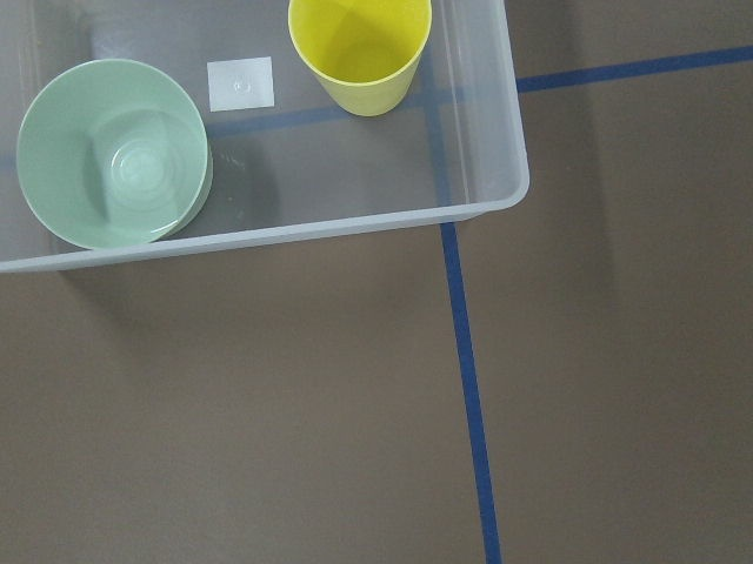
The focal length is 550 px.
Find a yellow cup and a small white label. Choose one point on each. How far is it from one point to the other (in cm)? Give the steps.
Yellow cup: pixel (361, 46), depth ≈ 37.0 cm
Small white label: pixel (241, 85), depth ≈ 37.6 cm
Offset across the image ≈ 8.6 cm
Depth offset = 37.6 − 37.0 = 0.6 cm
Distance = √(offset across the image² + depth offset²) = √(8.6² + 0.6²) = 8.6 cm
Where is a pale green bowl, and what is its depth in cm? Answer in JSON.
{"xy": [115, 158], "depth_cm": 37.5}
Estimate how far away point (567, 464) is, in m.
0.361
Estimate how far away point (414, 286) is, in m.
0.367
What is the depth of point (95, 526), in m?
0.371
